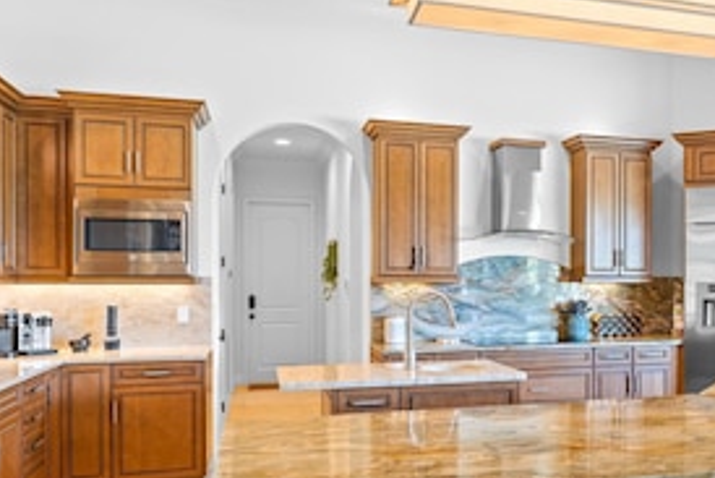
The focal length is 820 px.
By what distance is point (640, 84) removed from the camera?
645cm

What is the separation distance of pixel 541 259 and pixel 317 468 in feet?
15.3

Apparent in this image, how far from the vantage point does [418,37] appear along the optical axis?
245 inches

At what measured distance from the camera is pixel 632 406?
2.72 m

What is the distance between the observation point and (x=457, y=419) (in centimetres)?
256

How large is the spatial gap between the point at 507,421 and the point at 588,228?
12.4 feet

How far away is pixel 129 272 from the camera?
17.7 feet

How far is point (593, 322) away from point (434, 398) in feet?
8.02

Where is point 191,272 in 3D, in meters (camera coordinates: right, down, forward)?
(-1.01, 0.23, 5.59)

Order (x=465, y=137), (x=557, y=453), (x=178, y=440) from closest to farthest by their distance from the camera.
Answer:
(x=557, y=453) < (x=178, y=440) < (x=465, y=137)

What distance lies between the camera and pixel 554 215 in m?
6.19

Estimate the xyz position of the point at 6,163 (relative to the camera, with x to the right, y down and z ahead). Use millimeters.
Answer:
(-1943, -418, 5230)

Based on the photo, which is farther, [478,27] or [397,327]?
[397,327]

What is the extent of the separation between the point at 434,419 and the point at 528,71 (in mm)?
4356

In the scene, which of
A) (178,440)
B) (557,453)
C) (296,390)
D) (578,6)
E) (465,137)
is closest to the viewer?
(557,453)

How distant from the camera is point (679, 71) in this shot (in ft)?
21.0

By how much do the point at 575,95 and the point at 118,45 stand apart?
329cm

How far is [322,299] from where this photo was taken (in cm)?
985

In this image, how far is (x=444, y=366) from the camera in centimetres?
468

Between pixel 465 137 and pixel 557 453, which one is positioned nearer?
pixel 557 453

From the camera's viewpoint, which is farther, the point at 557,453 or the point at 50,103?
the point at 50,103

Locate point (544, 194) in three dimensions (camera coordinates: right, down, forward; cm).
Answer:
(143, -34, 615)

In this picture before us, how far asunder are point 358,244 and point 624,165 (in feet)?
6.86
